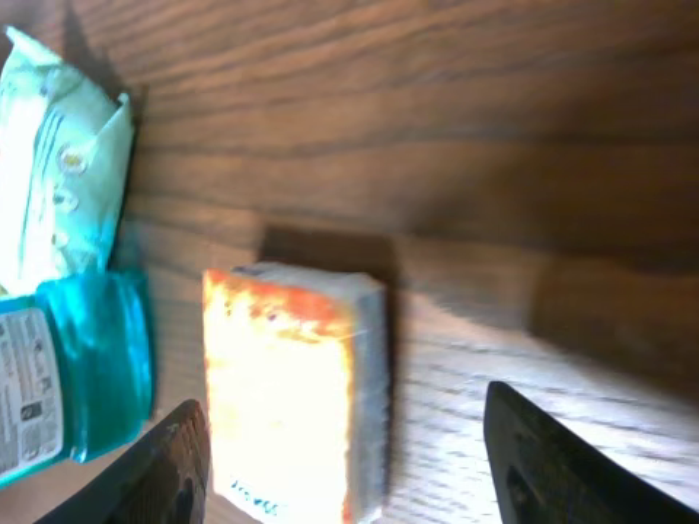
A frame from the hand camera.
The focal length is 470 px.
<question>If each object's y is its pixel distance from the top edge of the image, which is farther from zero, the packet near (x=58, y=152) or the bottle near (x=12, y=379)?</question>
<answer>the bottle</answer>
<question>If the image is covered over from the bottom upward, is the packet near (x=58, y=152) hidden before the bottle near (x=12, y=379)?</question>
<answer>no</answer>
